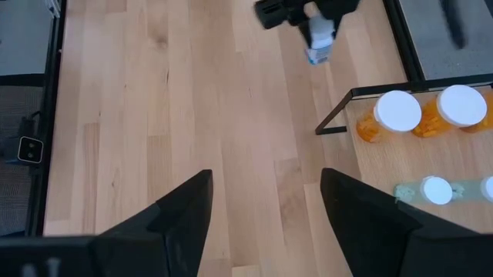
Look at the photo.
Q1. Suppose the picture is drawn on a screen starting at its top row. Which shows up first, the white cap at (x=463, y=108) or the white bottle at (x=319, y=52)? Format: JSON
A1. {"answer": "the white bottle"}

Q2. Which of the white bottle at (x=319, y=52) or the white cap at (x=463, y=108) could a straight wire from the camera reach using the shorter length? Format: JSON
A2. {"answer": "the white cap"}

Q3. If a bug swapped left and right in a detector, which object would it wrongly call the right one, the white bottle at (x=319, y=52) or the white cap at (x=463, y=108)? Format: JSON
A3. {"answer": "the white bottle"}

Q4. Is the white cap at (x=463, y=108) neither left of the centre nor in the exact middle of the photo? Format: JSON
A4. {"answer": "yes"}

